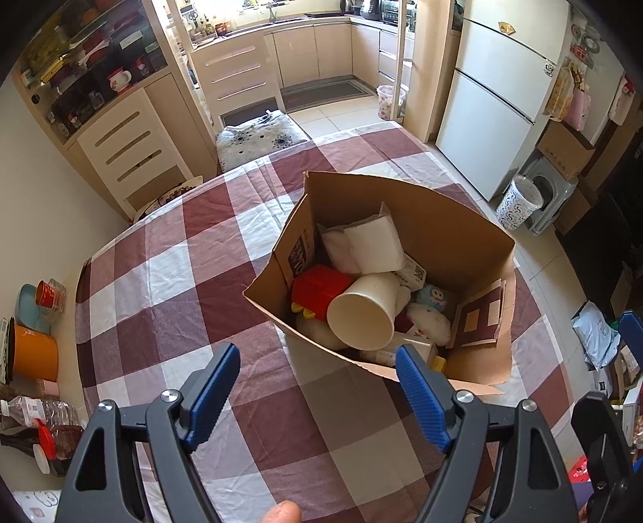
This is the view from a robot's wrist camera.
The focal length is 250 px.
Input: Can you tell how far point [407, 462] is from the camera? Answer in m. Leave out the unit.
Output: 0.250
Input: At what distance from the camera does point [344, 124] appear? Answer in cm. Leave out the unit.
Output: 160.6
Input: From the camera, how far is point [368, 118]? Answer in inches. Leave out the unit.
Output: 64.0
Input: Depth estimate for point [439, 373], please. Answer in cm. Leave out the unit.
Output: 8.5
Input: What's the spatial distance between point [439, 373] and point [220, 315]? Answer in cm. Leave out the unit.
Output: 33.2
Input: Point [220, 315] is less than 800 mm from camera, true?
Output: yes
